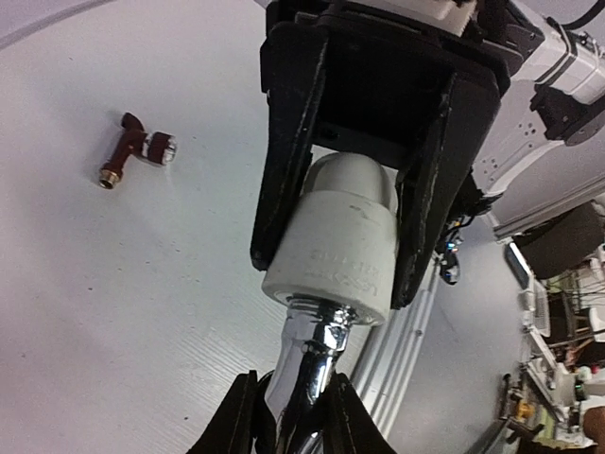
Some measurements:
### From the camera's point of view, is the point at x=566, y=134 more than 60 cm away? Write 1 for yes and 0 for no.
0

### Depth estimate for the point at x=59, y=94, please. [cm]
32.8

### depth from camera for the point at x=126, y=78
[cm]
39.2

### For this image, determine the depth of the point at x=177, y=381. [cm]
29.2

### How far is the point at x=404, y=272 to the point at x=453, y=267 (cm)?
58.9

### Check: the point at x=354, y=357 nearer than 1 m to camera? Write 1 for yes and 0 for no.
1

